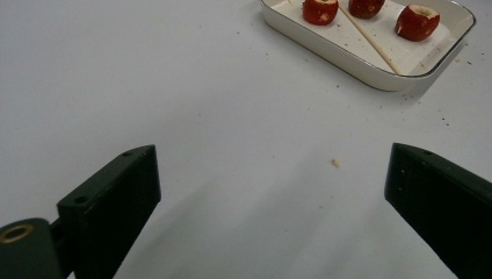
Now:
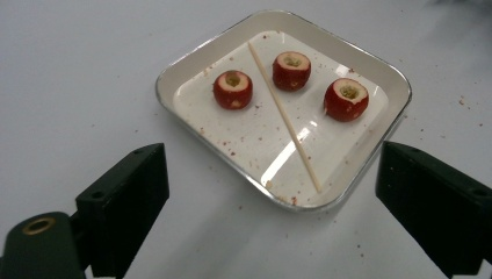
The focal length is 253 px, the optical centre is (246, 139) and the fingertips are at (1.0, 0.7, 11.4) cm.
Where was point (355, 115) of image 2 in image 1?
[427, 32]
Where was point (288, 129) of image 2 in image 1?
[368, 41]
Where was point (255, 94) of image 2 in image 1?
[337, 16]
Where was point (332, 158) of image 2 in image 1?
[409, 62]
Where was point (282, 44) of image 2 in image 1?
out of view
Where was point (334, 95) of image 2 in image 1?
[410, 12]
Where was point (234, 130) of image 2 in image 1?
[324, 36]
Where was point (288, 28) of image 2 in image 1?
out of view
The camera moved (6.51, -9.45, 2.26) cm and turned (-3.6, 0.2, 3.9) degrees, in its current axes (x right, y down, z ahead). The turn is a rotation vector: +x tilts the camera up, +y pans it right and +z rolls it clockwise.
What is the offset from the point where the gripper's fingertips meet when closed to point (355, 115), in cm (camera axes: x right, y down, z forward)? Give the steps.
Match in image 1: (427, 32)
Lens distortion: small
Without the rotation = (427, 32) rotated by (3.6, -0.2, -3.9) degrees = (423, 0)
Parallax in y = 0 - 115 = -115 px
Pixels from centre = 0 - 139 = -139 px
Depth = (focal length · move down - pixels from centre · move ahead) / parallax = (253 · (-9.45) - (-139) · 2.26) / (-115) = (-2390.85 - (-314.14)) / (-115) = -2076.71 / (-115) = 18.1 cm
Right of the camera = (x - centre x) · depth / focal length = (355 - 246) · 18.1 / 253 = 7.8 cm
Down from the camera = (y - centre y) · depth / focal length = (115 - 139) · 18.1 / 253 = -1.7 cm
Offset = (right, down, depth) - fingertips = (7.8, -1.7, 18.1) - (1.0, 0.7, 11.4) = (6.8, -2.4, 6.7) cm
Would the fingertips close on that exact spot? no
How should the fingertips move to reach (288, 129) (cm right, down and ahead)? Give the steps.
Match in image 1: (368, 41)
Lens distortion: small
Without the rotation = (368, 41) rotated by (3.6, -0.2, -3.9) degrees = (363, 14)
Parallax in y = 14 - 129 = -115 px
Pixels from centre = 14 - 139 = -125 px
Depth = (focal length · move down - pixels from centre · move ahead) / parallax = (253 · (-9.45) - (-125) · 2.26) / (-115) = (-2390.85 - (-282.5)) / (-115) = -2108.35 / (-115) = 18.3 cm
Right of the camera = (x - centre x) · depth / focal length = (288 - 246) · 18.3 / 253 = 3.0 cm
Down from the camera = (y - centre y) · depth / focal length = (129 - 139) · 18.3 / 253 = -0.7 cm
Offset = (right, down, depth) - fingertips = (3.0, -0.7, 18.3) - (1.0, 0.7, 11.4) = (2.0, -1.4, 6.9) cm
Would the fingertips close on that exact spot? no
